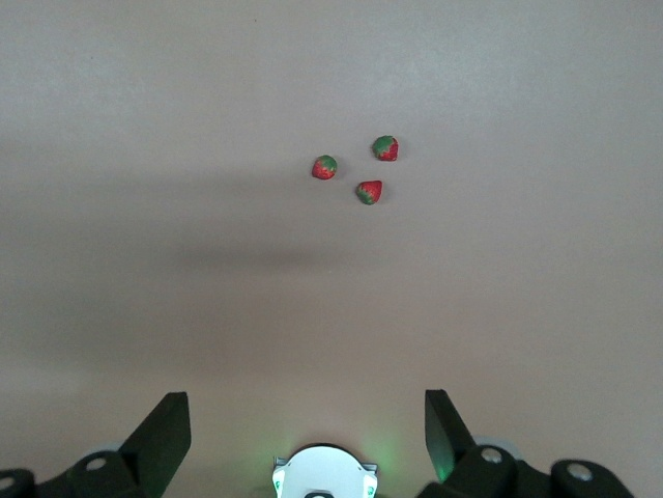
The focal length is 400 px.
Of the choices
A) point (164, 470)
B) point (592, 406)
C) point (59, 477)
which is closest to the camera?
point (59, 477)

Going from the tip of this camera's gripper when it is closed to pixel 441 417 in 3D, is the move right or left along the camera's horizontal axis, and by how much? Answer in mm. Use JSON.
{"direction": "right", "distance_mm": 45}

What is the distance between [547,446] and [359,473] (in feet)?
1.060

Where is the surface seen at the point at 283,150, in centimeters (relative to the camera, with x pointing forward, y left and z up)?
(55.5, 7.0, 13.8)

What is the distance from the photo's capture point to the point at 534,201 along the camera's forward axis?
21.63 inches

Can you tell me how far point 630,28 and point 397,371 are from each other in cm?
55.4

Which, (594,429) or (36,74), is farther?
(594,429)

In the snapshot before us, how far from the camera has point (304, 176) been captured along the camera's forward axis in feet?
1.851

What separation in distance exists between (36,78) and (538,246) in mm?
740

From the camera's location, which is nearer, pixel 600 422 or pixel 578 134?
pixel 578 134

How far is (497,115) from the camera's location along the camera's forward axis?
1.703 ft

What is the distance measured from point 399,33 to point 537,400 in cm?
59.1

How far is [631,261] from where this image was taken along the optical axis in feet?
1.849

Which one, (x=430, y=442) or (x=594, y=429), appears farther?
(x=594, y=429)

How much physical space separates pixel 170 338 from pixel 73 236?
0.221 metres

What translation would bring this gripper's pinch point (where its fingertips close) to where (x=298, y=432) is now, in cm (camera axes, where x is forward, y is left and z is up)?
(54.2, 5.2, -26.0)

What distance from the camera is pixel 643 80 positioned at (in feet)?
1.614

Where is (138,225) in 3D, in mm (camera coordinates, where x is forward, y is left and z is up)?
(607, 298, 38)

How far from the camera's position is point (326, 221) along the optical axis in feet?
1.909

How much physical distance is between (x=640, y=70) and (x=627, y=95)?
3.1 cm

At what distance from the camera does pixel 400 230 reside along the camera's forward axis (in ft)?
1.895

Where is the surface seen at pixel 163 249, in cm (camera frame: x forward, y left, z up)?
(61.6, 26.4, 0.2)

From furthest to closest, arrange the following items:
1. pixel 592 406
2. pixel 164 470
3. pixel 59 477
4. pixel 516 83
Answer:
pixel 592 406 > pixel 516 83 > pixel 164 470 > pixel 59 477

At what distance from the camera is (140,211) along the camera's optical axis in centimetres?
59.9

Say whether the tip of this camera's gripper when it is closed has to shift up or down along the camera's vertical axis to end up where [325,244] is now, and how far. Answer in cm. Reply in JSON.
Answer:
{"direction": "up", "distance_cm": 6.9}

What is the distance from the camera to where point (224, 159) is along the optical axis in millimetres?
566

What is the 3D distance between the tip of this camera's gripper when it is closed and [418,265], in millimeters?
450
